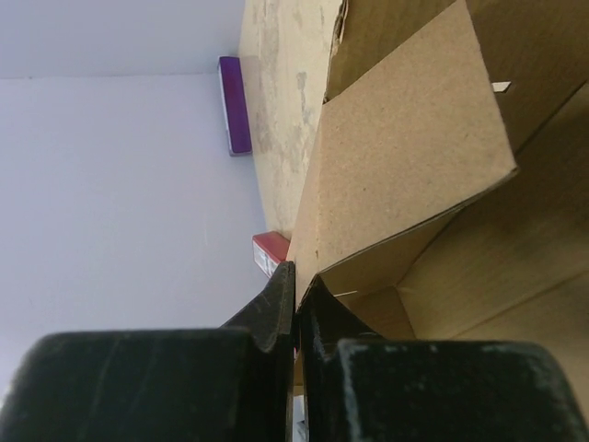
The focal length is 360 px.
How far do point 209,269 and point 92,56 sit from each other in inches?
17.52

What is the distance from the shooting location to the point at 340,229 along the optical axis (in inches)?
3.45

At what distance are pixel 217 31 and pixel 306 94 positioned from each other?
380mm

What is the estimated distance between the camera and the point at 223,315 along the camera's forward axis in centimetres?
70.1

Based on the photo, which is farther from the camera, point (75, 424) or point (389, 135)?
point (389, 135)

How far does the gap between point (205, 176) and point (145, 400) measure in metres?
0.738

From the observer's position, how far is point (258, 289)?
725mm

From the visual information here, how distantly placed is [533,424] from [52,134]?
82.8 cm

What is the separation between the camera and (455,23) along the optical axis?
0.262ft

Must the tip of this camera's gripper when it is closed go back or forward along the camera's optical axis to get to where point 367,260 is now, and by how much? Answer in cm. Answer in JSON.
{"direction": "forward", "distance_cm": 5.7}

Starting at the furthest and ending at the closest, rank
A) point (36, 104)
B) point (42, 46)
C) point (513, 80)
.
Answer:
point (36, 104)
point (42, 46)
point (513, 80)

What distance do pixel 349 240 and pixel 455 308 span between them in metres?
0.146

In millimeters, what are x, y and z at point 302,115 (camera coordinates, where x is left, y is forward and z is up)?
(-1, 401, 123)

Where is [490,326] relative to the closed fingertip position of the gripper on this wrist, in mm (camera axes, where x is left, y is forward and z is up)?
(-95, 29, -32)

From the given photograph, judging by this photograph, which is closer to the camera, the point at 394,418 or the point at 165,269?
the point at 394,418

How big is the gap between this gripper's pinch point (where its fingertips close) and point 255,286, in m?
0.591

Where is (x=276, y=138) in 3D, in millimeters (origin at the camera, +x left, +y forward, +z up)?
(37, 528, 128)

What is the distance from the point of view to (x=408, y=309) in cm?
24.6

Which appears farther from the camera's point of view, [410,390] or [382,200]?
[382,200]

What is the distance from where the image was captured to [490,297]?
0.176m

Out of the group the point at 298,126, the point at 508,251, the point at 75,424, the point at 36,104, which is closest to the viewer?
the point at 75,424

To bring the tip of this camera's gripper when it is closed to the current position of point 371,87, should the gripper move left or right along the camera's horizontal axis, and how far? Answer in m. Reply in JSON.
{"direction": "right", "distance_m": 0.019}

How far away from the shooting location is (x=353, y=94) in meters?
0.095

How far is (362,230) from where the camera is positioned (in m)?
0.081

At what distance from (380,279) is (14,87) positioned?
0.786m

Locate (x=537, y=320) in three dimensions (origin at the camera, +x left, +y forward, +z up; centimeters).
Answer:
(-10.0, 15.3, -4.0)

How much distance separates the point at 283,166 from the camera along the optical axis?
511mm
